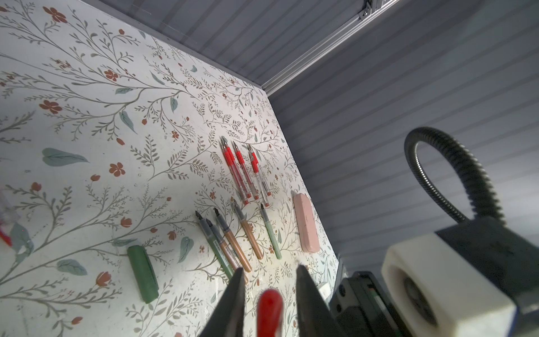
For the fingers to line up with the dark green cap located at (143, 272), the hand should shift 5.3 inches to the left.
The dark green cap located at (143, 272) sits 7.9 inches from the camera.
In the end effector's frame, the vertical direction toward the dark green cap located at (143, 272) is down.
